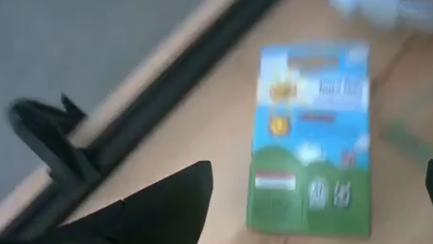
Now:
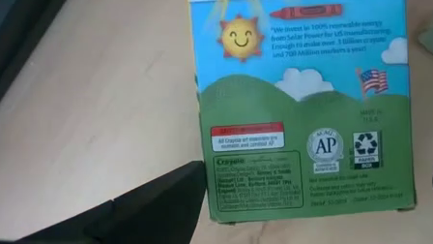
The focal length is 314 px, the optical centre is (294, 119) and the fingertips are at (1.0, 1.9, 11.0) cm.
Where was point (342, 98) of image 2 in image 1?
[330, 165]
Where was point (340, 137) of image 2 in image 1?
[327, 188]
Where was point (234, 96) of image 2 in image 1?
[271, 156]
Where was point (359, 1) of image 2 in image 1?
[343, 116]
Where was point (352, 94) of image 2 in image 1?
[336, 163]
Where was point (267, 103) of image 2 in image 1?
[288, 163]
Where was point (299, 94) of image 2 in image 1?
[307, 160]
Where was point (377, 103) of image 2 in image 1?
[349, 170]
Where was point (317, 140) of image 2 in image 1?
[314, 188]
